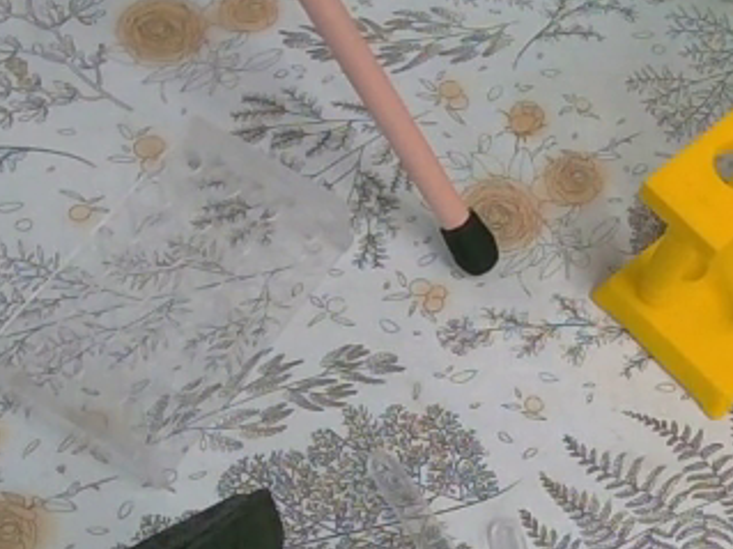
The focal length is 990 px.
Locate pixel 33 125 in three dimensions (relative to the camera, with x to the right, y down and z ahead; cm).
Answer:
(-14.1, -6.3, 48.1)

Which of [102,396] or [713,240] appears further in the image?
[102,396]

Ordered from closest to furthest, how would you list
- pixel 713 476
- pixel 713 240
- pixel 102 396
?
pixel 713 240
pixel 713 476
pixel 102 396

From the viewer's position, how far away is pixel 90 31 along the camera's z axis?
505 mm

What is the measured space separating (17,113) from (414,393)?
21.7 centimetres

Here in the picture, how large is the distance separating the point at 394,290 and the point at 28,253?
15.1 cm

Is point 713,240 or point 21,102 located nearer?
point 713,240

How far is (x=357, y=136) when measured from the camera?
47.5cm

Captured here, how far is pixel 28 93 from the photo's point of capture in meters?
0.489

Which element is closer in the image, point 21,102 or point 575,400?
point 575,400

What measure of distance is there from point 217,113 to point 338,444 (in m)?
0.168

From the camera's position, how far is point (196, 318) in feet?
1.422

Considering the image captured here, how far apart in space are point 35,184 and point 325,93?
5.15 inches

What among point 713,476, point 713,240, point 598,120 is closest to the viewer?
point 713,240

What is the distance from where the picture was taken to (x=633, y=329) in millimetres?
418

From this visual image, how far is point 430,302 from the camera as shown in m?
0.433

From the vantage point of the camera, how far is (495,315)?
0.429 metres

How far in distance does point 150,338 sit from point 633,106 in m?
0.247

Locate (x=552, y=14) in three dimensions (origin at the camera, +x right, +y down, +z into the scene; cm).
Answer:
(9.5, -13.0, 50.6)

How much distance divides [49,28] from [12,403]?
0.183 m

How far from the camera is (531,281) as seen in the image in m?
0.436

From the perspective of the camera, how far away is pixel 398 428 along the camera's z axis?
407 millimetres

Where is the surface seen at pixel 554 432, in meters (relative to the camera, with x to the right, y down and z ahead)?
(0.078, 0.066, 0.403)
